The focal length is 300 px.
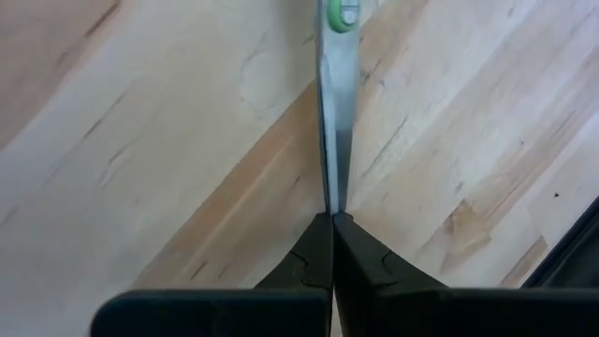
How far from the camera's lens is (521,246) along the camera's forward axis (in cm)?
13.3

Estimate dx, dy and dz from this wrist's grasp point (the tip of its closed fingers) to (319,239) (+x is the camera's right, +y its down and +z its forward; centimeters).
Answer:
(-0.5, -0.1, -2.8)

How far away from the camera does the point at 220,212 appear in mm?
82

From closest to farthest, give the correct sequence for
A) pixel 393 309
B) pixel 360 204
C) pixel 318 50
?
pixel 393 309 → pixel 318 50 → pixel 360 204

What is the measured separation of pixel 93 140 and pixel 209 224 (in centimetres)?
3.4

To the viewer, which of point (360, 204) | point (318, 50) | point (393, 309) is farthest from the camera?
point (360, 204)

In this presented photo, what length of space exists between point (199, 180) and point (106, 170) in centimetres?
2.1

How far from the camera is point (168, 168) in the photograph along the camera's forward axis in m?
0.074

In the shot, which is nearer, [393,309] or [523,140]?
[393,309]

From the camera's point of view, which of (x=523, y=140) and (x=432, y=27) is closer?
(x=432, y=27)

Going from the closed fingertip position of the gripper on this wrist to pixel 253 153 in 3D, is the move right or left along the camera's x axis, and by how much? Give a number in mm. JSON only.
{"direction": "left", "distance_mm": 23}

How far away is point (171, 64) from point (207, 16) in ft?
0.043

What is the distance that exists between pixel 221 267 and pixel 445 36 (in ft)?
0.306

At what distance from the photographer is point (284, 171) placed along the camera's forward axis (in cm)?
8.4

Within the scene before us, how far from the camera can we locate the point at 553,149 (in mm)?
119

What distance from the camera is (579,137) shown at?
0.122 m

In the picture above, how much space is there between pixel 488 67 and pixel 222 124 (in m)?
0.085

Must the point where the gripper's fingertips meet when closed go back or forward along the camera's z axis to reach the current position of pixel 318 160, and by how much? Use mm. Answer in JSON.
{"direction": "back", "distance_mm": 23}

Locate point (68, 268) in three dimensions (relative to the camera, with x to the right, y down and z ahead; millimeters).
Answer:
(-57, 24, 74)

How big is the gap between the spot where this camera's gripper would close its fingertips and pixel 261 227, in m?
0.031

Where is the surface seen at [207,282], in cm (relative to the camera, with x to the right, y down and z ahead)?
(-2.8, 3.2, 8.8)

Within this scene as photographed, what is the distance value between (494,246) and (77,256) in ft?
0.482

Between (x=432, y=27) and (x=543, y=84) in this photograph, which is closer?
(x=432, y=27)

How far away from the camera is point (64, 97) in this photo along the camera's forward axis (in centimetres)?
6.3

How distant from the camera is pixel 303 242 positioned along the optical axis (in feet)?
0.262

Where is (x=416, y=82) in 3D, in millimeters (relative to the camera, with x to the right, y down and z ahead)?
(34, -26, 89)

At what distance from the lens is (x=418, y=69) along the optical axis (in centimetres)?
8.8
